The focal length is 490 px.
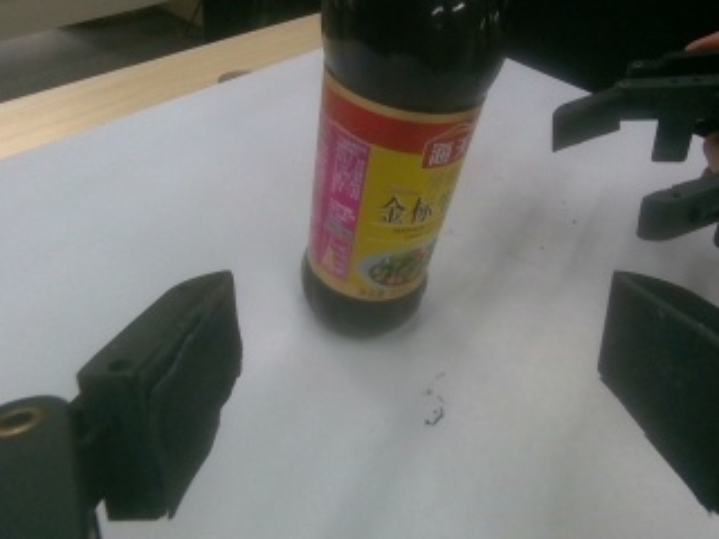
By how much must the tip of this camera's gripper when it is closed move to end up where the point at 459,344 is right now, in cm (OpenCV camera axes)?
(4.1, 3.3, 14.9)

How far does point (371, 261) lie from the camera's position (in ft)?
0.687

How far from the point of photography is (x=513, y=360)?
260 millimetres

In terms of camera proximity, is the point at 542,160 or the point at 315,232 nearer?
the point at 315,232

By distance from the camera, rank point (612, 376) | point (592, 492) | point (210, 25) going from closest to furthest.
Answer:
point (612, 376)
point (592, 492)
point (210, 25)

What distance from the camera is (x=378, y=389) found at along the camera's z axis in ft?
0.778

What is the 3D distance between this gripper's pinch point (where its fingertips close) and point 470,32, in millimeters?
86

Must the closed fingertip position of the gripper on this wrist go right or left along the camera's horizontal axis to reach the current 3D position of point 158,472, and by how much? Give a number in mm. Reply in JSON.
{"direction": "left", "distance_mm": 40}

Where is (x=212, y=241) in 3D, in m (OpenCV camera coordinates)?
(-0.086, -0.016, 0.288)

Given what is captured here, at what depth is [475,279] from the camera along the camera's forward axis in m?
0.298

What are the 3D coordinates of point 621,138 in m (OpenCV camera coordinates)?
(0.250, -0.125, 0.456)

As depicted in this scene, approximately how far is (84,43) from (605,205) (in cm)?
197.9

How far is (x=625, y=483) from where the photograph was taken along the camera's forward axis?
0.220 meters

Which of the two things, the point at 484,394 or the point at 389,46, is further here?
the point at 484,394

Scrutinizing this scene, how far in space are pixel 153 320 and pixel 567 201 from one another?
1.168 ft

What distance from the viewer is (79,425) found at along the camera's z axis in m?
0.063

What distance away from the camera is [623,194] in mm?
389

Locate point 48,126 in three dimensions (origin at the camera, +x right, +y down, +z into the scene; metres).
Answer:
(-0.236, -0.108, 0.374)

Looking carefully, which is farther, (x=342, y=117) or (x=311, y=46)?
(x=311, y=46)

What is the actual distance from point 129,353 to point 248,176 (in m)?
0.281

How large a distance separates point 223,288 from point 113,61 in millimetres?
1971

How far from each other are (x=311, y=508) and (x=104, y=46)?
6.696ft

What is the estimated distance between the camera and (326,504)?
19.7cm

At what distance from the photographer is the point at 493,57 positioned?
0.501 ft

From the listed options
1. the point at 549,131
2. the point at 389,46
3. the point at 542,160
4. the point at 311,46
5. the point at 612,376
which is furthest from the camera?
the point at 311,46

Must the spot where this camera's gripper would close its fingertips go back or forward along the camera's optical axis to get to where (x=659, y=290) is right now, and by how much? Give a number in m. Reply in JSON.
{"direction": "back", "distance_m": 0.031}
